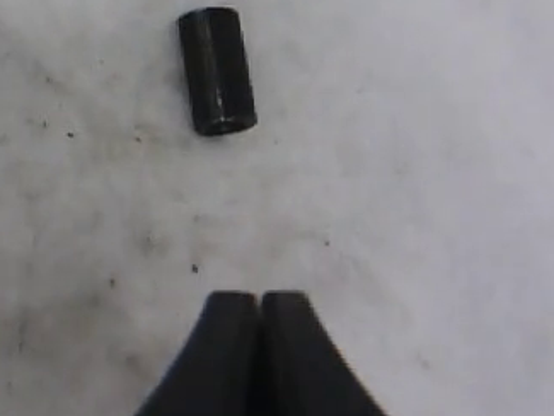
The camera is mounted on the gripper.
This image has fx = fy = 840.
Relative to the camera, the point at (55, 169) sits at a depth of 210 mm.
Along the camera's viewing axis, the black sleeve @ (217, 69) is 219 mm out.
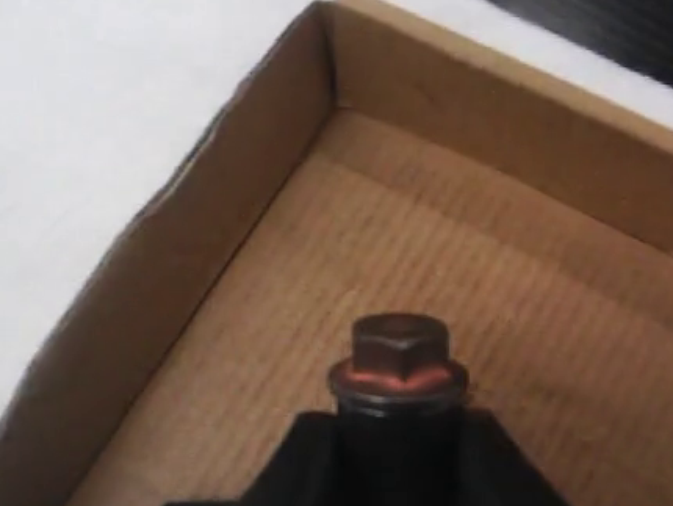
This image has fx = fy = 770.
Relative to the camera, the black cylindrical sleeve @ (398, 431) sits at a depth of 104 mm.
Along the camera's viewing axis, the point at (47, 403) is 167 mm out.
